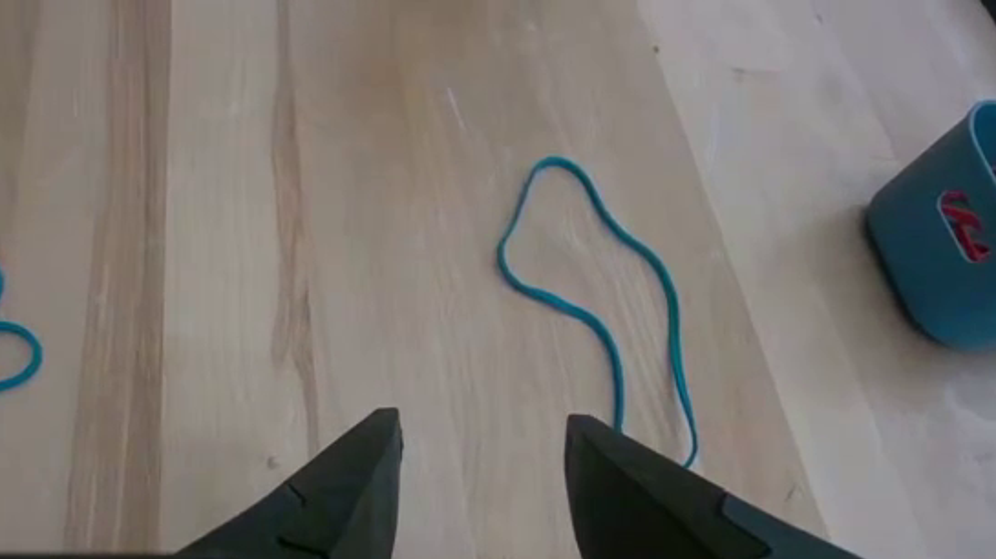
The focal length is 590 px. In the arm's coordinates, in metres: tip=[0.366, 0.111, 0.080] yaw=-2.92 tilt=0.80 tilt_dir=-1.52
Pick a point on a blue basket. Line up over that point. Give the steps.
Blue basket: pixel (938, 210)
Where the gripper would land: (414, 505)
Offset right in the image ~ 0.226 m
Offset up in the image ~ 0.128 m
Image right, in the arm's axes = (cos(yaw), sin(yaw)) = (cos(-2.92), sin(-2.92)) = (-0.976, -0.220)
Image up, in the arm's axes = (-sin(yaw), cos(yaw)) = (0.220, -0.976)
Move = offset right * image right + offset up * image up = 0.226 * (-0.976, -0.220) + 0.128 * (0.220, -0.976) = (-0.192, -0.175) m
Goal = tip + move = (0.366, 0.111) + (-0.192, -0.175) = (0.174, -0.064) m
Length of the move = sqrt((-0.192)**2 + (-0.175)**2) = 0.260 m
Lined up before moving (within 0.02 m)? 0.260 >= 0.02, so no
